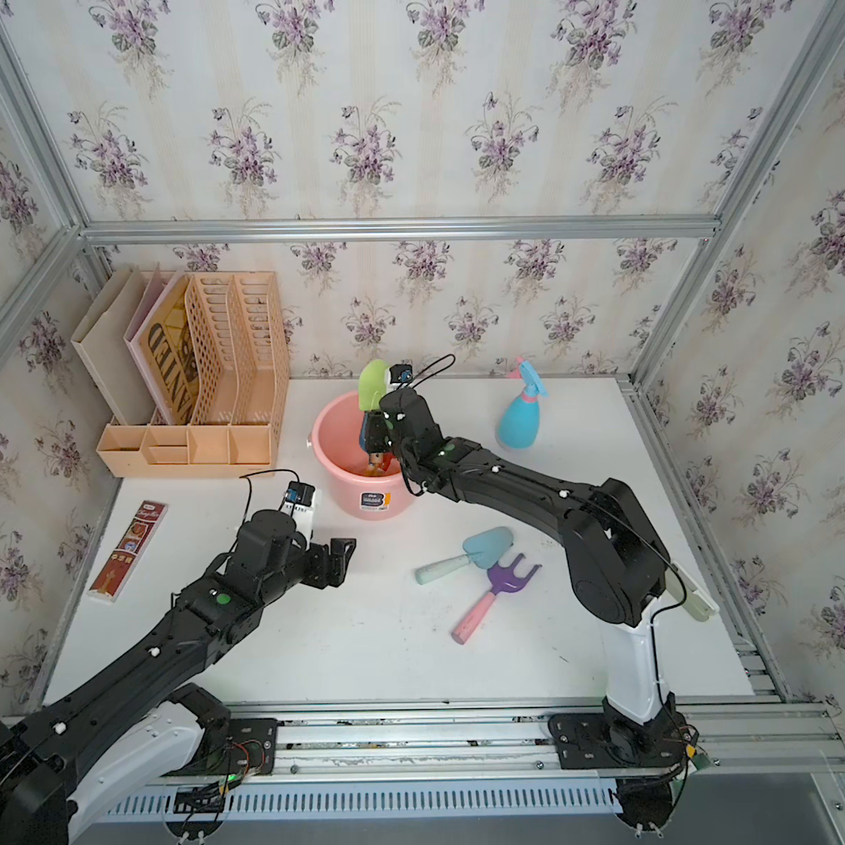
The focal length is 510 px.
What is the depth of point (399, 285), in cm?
109.7
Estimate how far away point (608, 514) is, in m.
0.52
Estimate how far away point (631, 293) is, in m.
1.10
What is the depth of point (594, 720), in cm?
76.3
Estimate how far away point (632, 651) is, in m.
0.57
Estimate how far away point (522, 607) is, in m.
0.89
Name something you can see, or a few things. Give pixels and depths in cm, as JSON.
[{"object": "red brown flat box", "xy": [141, 528], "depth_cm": 95.8}, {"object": "beige plastic file organizer", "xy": [236, 356], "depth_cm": 107.9}, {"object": "pink yellow magazine", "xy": [160, 337], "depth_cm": 94.0}]
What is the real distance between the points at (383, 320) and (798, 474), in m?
0.82
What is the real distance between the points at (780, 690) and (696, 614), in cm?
17.4
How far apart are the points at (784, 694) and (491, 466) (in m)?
0.68
